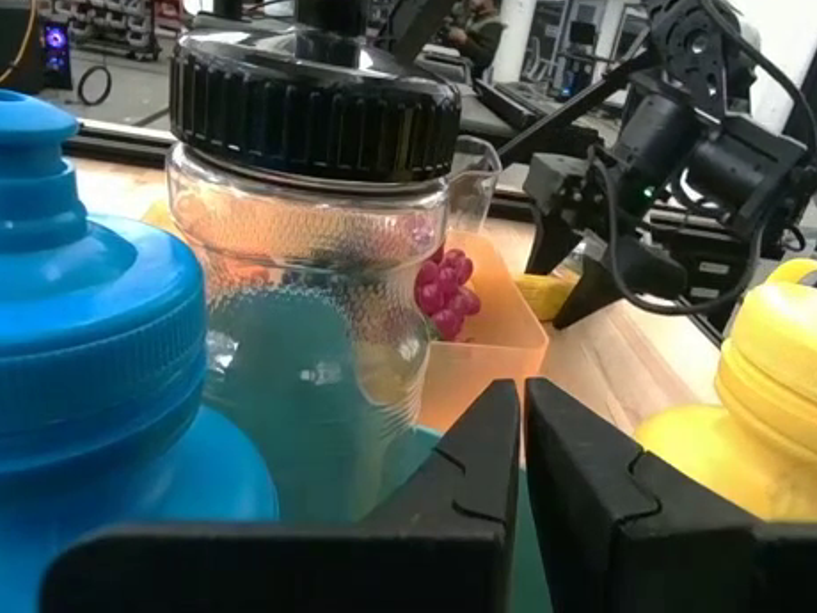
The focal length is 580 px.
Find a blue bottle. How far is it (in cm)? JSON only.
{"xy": [61, 437], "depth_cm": 7.7}
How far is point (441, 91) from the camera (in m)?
0.133
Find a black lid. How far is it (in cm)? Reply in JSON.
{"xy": [297, 103], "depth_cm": 11.3}
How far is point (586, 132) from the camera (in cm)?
82.4
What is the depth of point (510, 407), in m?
0.090
